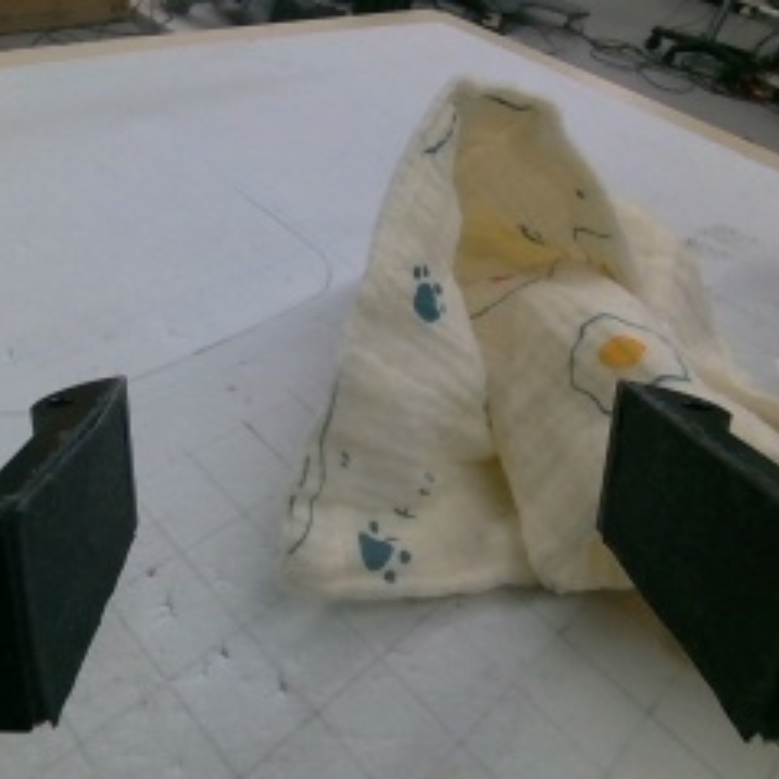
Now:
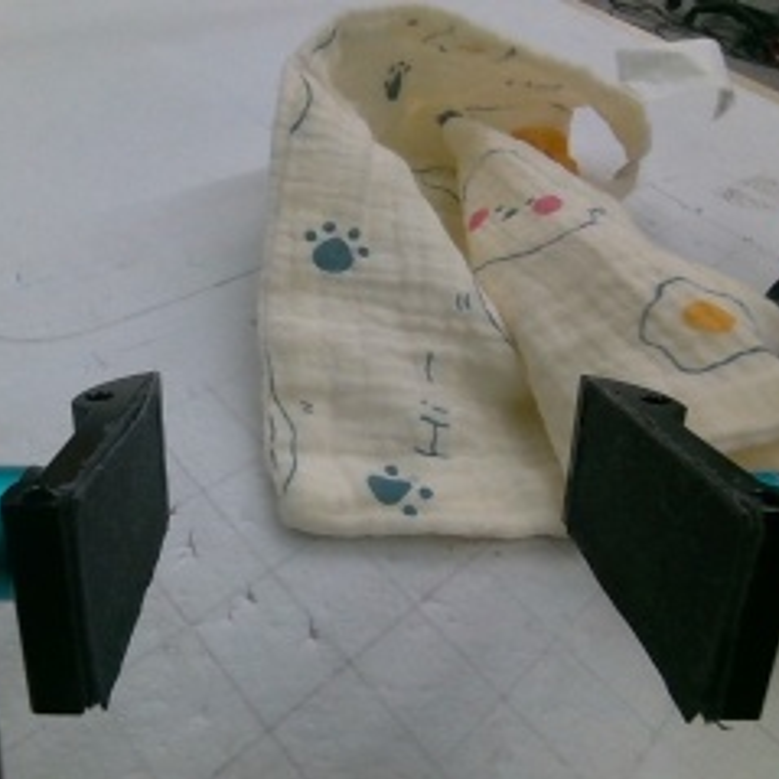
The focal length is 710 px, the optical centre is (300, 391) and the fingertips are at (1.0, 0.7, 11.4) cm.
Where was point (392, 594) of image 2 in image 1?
[358, 647]
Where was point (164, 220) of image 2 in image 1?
[148, 292]
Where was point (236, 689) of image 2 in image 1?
[209, 741]
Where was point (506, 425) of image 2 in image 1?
[471, 483]
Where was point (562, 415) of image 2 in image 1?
[524, 470]
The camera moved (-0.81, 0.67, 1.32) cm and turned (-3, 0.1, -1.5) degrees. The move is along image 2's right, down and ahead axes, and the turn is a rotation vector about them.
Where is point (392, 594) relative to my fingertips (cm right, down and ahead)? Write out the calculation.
Match in image 1: (358, 647)
Lens distortion: small
Without the rotation = (358, 647) rotated by (3, -0.1, 1.5) degrees = (350, 607)
Parallax in x = 350 - 392 = -42 px
Pixels from centre = 350 - 300 = 50 px
Depth = (focal length × move right - pixels from centre × move ahead) / parallax = (710 × (-0.81) - 50 × 1.32) / (-42) = (-575.1 - 66) / (-42) = -641.1 / (-42) = 15.3 cm
Right of the camera = (x - centre x) × depth / focal length = (392 - 300) × 15.3 / 710 = 2.0 cm
Down from the camera = (y - centre y) × depth / focal length = (594 - 391) × 15.3 / 710 = 4.4 cm
Offset = (right, down, depth) - fingertips = (2.0, 4.4, 15.3) - (1.0, 0.7, 11.4) = (1.0, 3.7, 3.9) cm
Between the fingers? no
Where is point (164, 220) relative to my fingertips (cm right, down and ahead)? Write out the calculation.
Match in image 1: (148, 292)
Lens distortion: small
Without the rotation = (148, 292) rotated by (3, -0.1, 1.5) degrees = (149, 250)
Parallax in y = 250 - 220 = 30 px
Pixels from centre = 250 - 391 = -141 px
Depth = (focal length × move down - pixels from centre × move ahead) / parallax = (710 × 0.67 - (-141) × 1.32) / 30 = (475.7 - (-186.12)) / 30 = 661.82 / 30 = 22.1 cm
Right of the camera = (x - centre x) × depth / focal length = (164 - 300) × 22.1 / 710 = -4.2 cm
Down from the camera = (y - centre y) × depth / focal length = (220 - 391) × 22.1 / 710 = -5.3 cm
Offset = (right, down, depth) - fingertips = (-4.2, -5.3, 22.1) - (1.0, 0.7, 11.4) = (-5.2, -6.0, 10.7) cm
Between the fingers? no
